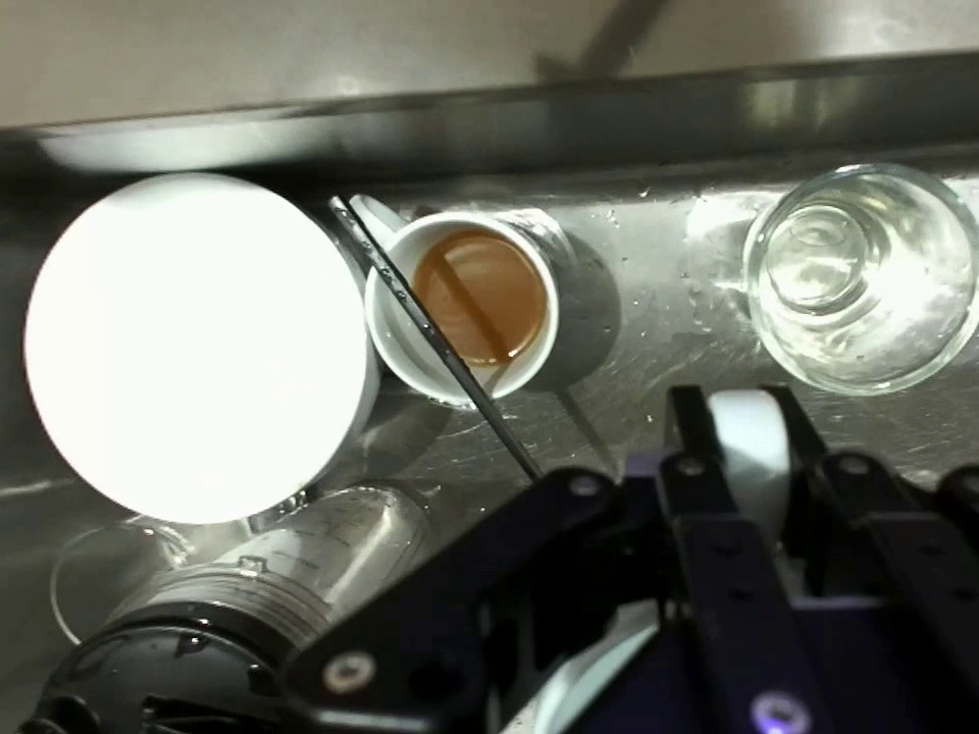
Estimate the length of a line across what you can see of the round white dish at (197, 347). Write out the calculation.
True size ≈ 16.3 cm
Opposite edges: (26, 380), (366, 319)
Size in pixels = √((366 − 26)² + (380 − 319)²) = 345 px
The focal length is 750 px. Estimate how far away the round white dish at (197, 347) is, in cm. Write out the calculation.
Depth = focal length × true size / size in pixels = 750 × 16.3 / 345 = 35.4 cm
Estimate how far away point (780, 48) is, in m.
0.202
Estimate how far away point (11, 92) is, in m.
0.215
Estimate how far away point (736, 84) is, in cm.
21.6
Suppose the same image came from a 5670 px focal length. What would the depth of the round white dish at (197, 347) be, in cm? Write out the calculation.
Depth = focal length × true size / size in pixels = 5670 × 16.3 / 345 = 267.9 cm
